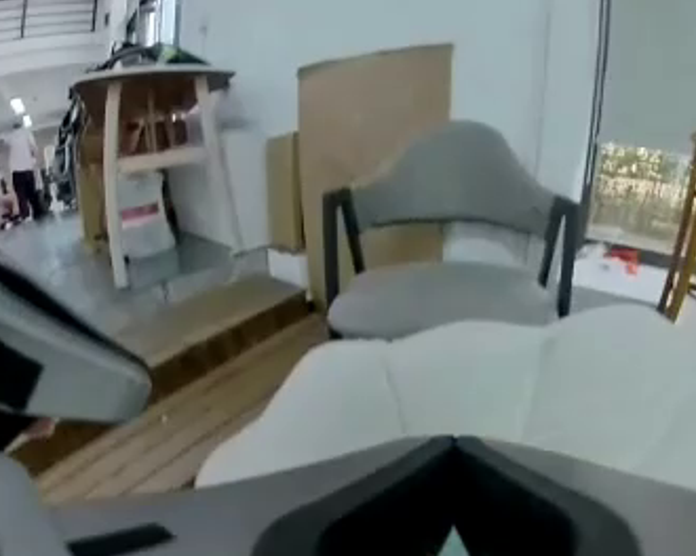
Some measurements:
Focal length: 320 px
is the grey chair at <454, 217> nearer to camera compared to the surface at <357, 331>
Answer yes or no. no
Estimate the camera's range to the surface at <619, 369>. It's roughly 31.9 cm from the lens.
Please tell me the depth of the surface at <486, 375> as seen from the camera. It's 42.0 cm away.
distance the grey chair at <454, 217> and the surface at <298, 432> About 65.7 cm apart.
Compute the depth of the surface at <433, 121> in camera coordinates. About 84.2 cm.
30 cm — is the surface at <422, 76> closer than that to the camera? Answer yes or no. no
